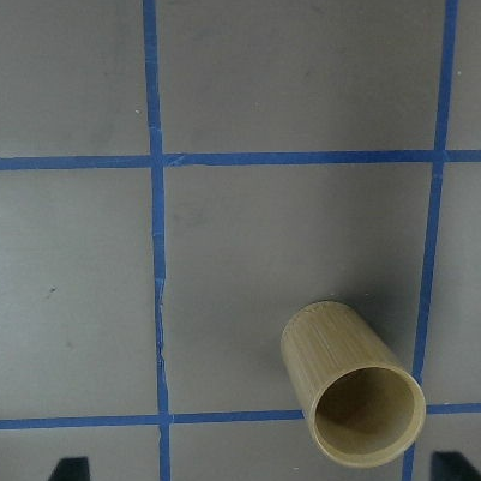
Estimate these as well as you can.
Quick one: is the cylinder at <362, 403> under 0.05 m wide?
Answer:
no
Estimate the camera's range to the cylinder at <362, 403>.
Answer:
Seen from the camera, the cylinder at <362, 403> lies at a depth of 450 mm.
